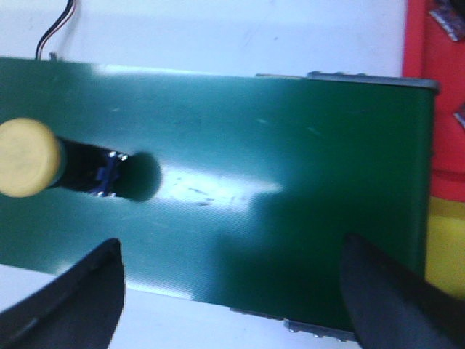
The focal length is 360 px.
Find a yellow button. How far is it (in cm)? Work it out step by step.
Pixel: (30, 147)
Edges: (30, 118), (30, 195)
Span in pixels = 195 - 118 = 77 px
Physical span ≈ 3.4 cm
Distance = focal length * physical span / span in pixels = 360 * 3.4 / 77 = 15.9 cm
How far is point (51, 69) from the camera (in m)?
0.25
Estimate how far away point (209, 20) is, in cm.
31.6
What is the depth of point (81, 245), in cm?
23.6
